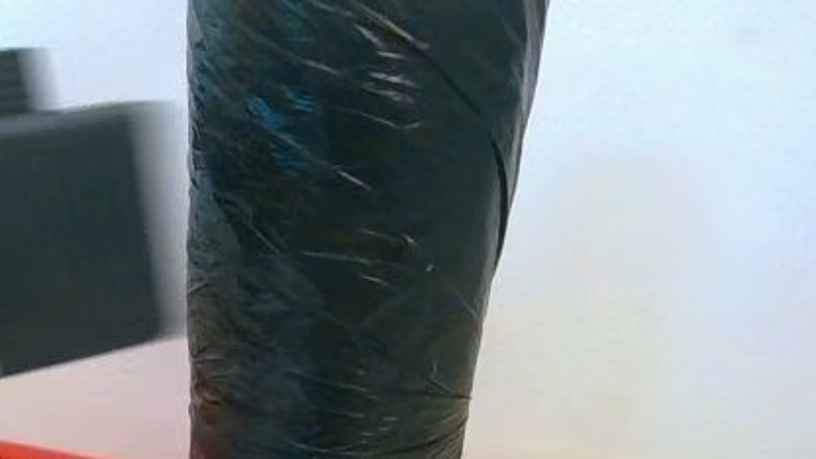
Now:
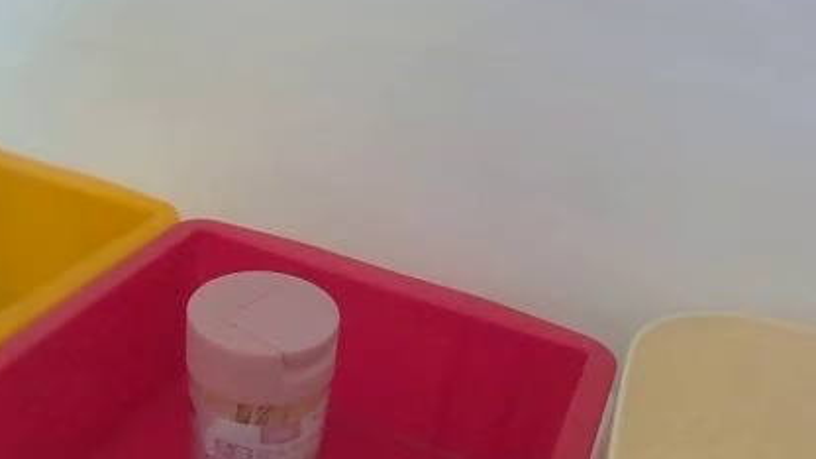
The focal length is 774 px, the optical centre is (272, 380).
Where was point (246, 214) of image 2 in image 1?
out of view
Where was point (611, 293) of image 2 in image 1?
hidden
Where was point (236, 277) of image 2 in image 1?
out of view
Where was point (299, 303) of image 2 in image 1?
out of view
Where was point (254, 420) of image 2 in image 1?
out of view
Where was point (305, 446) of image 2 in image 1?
out of view
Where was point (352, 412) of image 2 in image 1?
out of view
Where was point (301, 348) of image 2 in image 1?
out of view
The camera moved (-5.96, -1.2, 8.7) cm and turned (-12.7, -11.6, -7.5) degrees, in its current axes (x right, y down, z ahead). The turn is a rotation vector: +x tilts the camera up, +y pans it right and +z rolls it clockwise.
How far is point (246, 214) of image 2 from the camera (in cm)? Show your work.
Same point in image 1: out of view, so can't triangulate
Estimated depth ~ 43.2 cm
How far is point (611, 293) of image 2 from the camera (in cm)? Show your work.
Same point in image 1: hidden, so can't triangulate
Estimated depth ~ 36.1 cm
